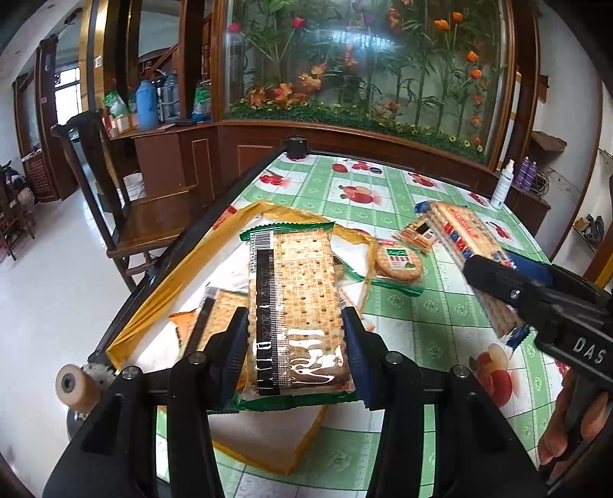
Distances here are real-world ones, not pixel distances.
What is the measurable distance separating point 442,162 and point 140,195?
2061mm

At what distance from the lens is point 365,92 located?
3.546 ft

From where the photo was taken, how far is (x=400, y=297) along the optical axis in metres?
0.276

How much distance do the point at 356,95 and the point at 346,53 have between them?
0.268 m

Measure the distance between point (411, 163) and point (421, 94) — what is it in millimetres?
450

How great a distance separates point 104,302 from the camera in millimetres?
1047

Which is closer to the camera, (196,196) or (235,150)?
(196,196)

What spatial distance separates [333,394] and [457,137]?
5.270 ft

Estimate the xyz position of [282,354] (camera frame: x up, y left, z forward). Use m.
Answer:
(-0.046, 0.005, 0.098)

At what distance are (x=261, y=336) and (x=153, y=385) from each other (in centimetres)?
5.4

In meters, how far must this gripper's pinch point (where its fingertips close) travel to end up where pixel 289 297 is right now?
0.021

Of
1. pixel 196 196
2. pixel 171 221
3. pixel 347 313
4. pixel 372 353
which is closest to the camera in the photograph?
pixel 372 353

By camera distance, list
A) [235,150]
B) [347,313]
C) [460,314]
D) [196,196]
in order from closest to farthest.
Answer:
[347,313]
[460,314]
[196,196]
[235,150]

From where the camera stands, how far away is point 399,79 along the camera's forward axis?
0.983m

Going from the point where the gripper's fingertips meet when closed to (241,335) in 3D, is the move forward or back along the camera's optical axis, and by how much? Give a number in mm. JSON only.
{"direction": "back", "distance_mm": 33}

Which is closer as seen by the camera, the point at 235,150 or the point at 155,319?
the point at 155,319

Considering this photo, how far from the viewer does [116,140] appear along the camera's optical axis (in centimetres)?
134.3

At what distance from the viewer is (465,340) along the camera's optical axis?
0.221 m

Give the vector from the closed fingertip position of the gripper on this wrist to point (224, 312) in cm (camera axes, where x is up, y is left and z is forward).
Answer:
(-1.9, 6.1, 6.6)

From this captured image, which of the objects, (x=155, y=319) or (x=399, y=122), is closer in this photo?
(x=155, y=319)

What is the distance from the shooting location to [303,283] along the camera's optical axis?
118mm

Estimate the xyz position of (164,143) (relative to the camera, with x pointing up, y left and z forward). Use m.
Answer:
(0.674, 0.815, 1.203)

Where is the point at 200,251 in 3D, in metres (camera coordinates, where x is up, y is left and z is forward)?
(-0.001, 0.108, 0.259)

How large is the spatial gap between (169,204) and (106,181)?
0.326 metres

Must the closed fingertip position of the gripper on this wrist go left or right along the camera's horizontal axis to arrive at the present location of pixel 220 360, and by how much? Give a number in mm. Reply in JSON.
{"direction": "left", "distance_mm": 27}

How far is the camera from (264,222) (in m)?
0.354

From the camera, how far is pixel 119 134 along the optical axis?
123.3cm
